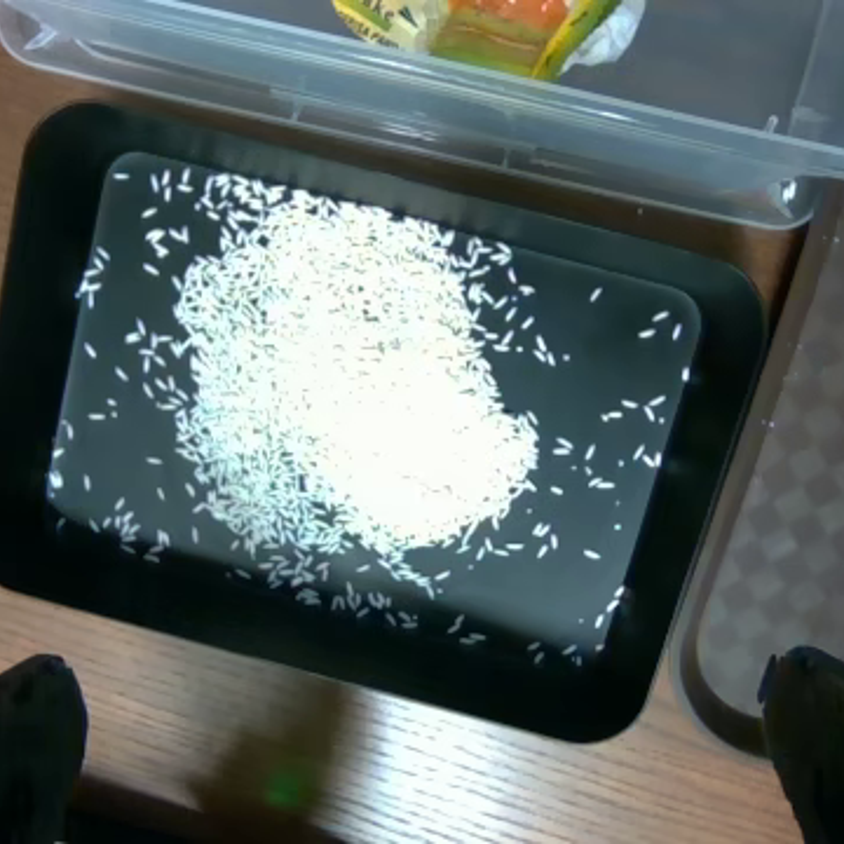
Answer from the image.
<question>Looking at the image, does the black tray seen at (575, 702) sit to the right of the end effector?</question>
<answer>yes</answer>
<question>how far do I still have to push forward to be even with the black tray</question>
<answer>6.2 inches</answer>
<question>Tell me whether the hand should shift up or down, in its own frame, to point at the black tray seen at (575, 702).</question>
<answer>down</answer>
